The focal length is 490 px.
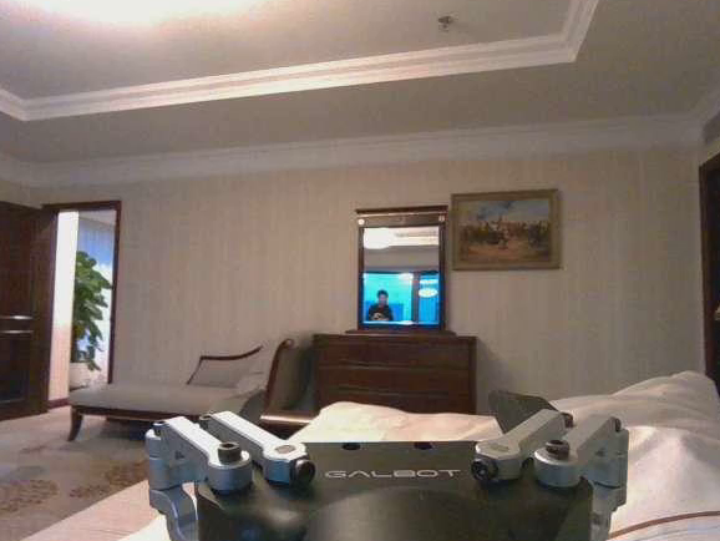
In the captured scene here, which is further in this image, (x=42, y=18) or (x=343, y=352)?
(x=343, y=352)

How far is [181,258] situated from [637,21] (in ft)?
12.081

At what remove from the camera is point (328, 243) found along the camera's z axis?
4056 mm

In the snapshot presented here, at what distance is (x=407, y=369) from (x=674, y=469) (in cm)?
291.9

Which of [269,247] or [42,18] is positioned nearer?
[42,18]

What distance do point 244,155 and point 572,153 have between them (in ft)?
8.744

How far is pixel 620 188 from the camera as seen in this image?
11.845ft

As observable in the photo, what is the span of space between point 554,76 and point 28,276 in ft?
15.458

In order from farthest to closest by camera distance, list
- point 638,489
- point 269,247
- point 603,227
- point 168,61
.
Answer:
point 269,247, point 603,227, point 168,61, point 638,489

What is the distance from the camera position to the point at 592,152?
3.679m

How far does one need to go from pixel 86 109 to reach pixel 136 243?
131.4cm

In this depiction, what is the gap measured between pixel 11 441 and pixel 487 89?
422.4cm

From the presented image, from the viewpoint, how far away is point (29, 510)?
7.696 ft

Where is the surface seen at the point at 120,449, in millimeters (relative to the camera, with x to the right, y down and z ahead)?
(-1728, 1288, 3440)

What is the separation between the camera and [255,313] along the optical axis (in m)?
4.131

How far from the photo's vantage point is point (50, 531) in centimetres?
115.9

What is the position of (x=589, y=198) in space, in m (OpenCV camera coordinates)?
(1.688, -0.525, 3.651)

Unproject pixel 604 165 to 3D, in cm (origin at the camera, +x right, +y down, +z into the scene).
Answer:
(179.6, -77.2, 365.3)

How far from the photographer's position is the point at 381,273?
3.904 meters

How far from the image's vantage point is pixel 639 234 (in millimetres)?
3550

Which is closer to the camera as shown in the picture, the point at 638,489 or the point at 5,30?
the point at 638,489

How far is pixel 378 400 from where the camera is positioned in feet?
11.027

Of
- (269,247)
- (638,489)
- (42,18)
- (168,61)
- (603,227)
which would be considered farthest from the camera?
(269,247)
